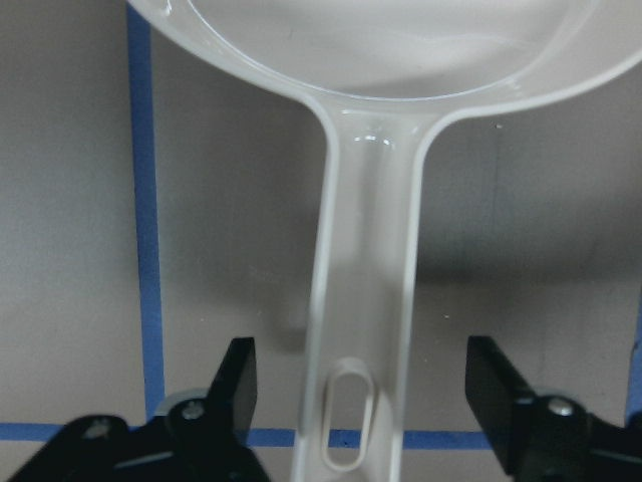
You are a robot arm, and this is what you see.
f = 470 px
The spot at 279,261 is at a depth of 220 millimeters.
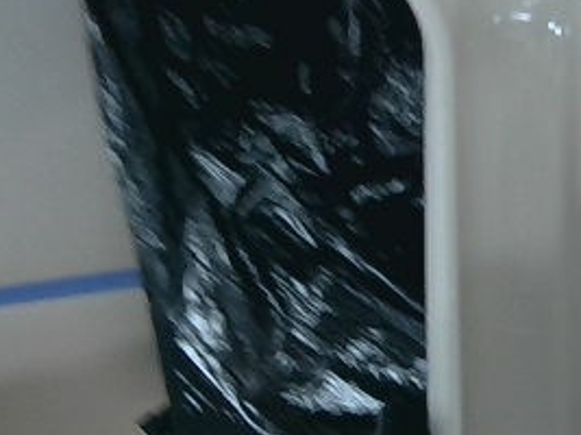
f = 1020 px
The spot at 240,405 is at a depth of 398 millimeters.
